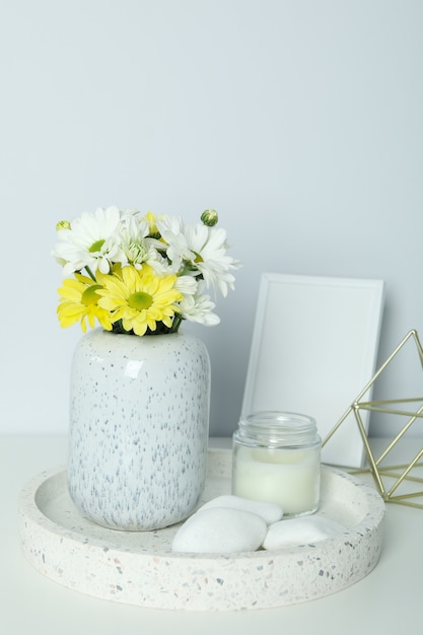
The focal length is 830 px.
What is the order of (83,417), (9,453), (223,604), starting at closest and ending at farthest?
(223,604) < (83,417) < (9,453)

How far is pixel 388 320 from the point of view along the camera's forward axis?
125 cm

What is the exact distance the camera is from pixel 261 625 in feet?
2.17

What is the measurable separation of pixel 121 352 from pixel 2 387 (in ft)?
1.51

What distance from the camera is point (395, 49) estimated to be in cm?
120

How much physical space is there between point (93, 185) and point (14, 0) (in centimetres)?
28

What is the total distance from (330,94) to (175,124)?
0.75ft

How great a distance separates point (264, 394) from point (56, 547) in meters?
0.49

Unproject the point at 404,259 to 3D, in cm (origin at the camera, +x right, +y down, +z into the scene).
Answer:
(29, -9, 125)

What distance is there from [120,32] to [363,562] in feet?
2.62

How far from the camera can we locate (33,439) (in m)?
1.21

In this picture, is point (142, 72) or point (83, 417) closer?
point (83, 417)

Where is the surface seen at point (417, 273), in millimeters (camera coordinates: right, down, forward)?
(311, -67, 1249)

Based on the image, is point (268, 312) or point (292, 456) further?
point (268, 312)

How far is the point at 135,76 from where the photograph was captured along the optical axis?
118 centimetres

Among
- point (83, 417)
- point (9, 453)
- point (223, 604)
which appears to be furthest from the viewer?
point (9, 453)

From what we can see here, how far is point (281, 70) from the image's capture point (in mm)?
1192

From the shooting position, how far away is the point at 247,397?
1.16 metres

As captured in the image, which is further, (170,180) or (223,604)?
(170,180)

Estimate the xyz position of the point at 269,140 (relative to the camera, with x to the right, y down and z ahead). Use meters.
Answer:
(0.08, -0.26, 1.20)

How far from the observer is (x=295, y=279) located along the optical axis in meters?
1.19

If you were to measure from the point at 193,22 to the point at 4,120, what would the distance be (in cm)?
30

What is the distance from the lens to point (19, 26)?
116 cm
